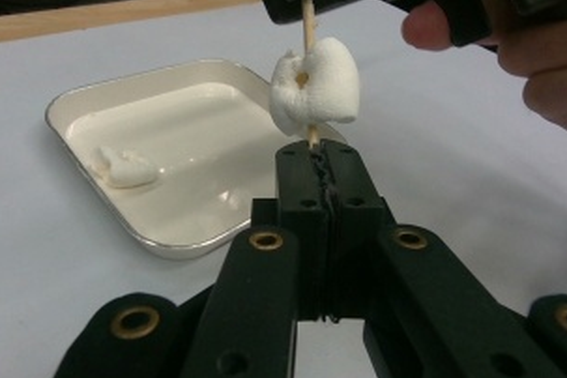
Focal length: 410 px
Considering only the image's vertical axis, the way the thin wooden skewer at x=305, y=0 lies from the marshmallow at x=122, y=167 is up.
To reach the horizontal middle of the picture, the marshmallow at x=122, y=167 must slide right.
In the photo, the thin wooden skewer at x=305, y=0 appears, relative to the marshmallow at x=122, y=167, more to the right.
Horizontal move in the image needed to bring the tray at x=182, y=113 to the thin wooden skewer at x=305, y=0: right.
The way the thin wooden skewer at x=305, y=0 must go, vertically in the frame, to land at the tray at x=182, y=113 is down.
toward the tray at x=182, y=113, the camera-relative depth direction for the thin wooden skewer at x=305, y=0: farther
